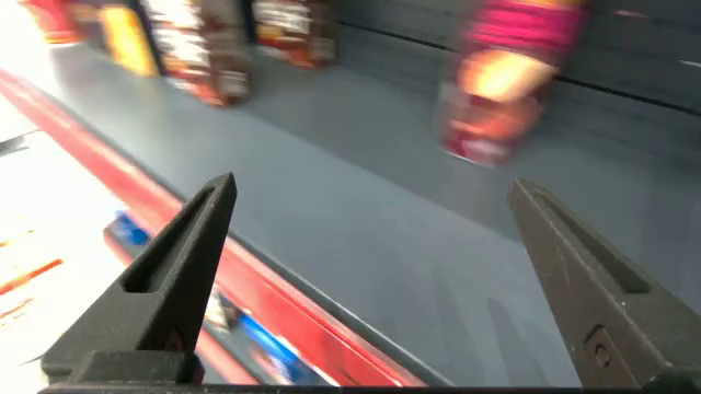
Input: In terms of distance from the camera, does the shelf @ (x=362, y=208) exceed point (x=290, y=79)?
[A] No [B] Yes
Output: A
